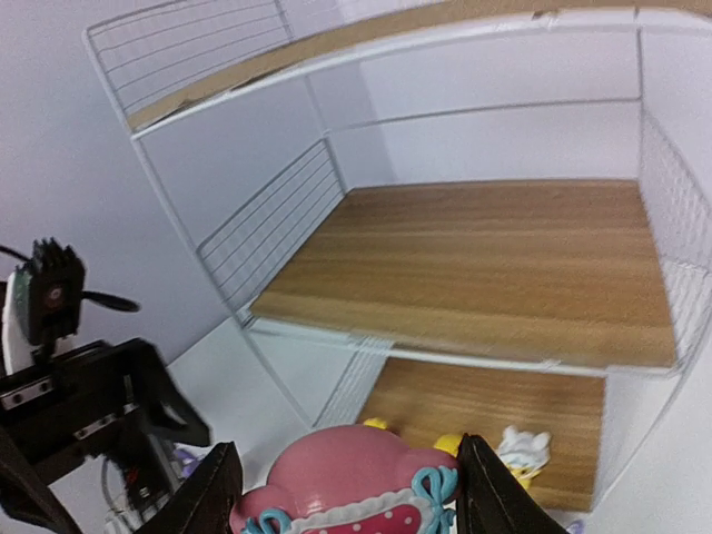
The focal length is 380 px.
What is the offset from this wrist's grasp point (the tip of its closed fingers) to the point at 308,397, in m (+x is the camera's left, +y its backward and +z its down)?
(0.055, -0.423, 0.130)

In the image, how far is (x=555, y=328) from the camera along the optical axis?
186mm

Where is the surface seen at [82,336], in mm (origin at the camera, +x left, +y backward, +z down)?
(470, -559, 121)

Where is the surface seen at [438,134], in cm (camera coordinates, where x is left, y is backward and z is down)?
(-18.6, -74.1, -27.6)

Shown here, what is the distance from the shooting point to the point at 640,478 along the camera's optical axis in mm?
274

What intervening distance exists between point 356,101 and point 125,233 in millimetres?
566

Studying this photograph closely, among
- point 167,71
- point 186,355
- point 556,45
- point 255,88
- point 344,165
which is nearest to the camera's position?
point 255,88

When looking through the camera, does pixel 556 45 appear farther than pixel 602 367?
Yes

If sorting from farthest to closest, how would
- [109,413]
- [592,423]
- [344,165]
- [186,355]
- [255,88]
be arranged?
1. [344,165]
2. [186,355]
3. [592,423]
4. [109,413]
5. [255,88]

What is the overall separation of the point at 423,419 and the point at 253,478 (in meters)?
0.232

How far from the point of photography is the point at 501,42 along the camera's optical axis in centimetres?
51.6

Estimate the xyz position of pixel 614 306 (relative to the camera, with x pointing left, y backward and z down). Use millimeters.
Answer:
(-151, -180, 22)

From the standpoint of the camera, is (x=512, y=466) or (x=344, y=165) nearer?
(x=512, y=466)

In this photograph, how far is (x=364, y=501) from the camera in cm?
6.9

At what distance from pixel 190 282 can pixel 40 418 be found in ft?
1.743

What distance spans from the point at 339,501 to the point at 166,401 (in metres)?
0.174

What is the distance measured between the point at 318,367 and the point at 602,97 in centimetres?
59.1

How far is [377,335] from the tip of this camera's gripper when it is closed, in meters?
0.141

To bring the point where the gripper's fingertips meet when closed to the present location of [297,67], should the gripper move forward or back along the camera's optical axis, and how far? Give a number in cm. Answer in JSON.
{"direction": "forward", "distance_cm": 3.7}

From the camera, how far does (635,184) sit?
25.3 cm

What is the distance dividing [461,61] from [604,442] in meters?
0.623

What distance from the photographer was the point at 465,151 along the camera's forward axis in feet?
2.362

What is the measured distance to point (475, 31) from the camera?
0.099m

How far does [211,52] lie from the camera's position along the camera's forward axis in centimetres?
57.7

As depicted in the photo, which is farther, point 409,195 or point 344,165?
point 344,165

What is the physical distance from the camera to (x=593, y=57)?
0.415 m

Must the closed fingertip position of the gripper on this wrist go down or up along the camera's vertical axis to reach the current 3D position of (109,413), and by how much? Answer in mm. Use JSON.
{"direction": "down", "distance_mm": 45}
